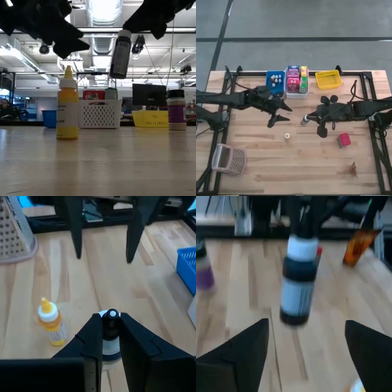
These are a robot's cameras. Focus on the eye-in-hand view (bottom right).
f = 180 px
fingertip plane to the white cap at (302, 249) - 0.063 meters
